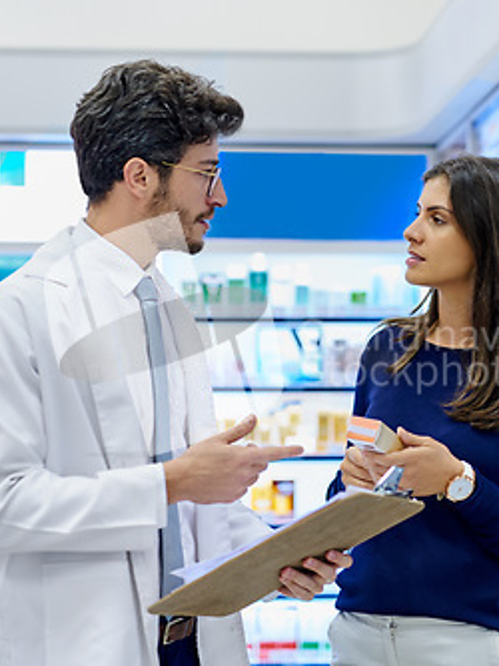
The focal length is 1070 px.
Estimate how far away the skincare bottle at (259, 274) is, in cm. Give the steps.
Edges: (257, 253), (259, 302)
Real span ≈ 26.1 cm
Span in pixels = √((259 − 257)² + (302 − 253)²) = 49 px
Distance = focal length × real span ÷ span in pixels = 1070 × 26.1 ÷ 49 = 569.9 cm
